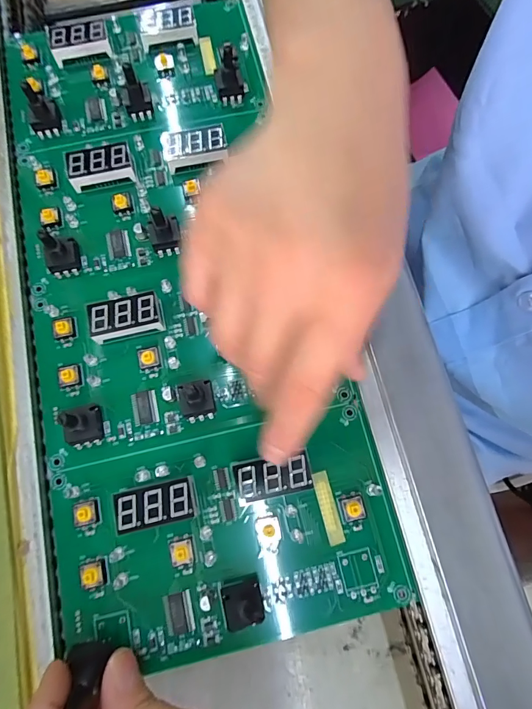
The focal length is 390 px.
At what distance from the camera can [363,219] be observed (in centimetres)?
12.3

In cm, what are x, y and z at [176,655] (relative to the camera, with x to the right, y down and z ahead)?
(-4.2, 14.1, 17.5)

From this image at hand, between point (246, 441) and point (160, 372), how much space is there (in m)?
0.06

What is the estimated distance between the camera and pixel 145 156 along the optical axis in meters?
0.25

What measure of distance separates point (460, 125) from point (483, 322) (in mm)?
108

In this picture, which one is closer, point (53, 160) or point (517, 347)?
point (517, 347)

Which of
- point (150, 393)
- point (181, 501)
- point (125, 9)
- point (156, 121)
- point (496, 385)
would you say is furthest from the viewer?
point (125, 9)

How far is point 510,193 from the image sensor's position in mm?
198

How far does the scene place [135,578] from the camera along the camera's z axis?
0.18 m

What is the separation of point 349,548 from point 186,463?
92 mm

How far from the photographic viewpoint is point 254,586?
0.579ft

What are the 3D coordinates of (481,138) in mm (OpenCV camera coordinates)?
(103, -104, 192)

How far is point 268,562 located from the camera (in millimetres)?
187

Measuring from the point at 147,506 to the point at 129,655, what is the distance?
0.06 metres

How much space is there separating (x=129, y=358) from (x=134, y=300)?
3.2 centimetres

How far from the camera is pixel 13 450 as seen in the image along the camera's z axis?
0.629ft

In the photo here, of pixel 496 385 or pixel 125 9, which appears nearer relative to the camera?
pixel 496 385

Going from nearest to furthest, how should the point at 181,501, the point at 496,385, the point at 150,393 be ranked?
1. the point at 181,501
2. the point at 150,393
3. the point at 496,385

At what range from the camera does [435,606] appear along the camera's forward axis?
180 millimetres

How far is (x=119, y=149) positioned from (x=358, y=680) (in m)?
0.39

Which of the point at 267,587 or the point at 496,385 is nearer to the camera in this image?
the point at 267,587

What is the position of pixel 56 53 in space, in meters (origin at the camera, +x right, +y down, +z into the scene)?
(-0.139, -0.198, 0.258)

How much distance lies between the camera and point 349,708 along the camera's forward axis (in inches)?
10.19
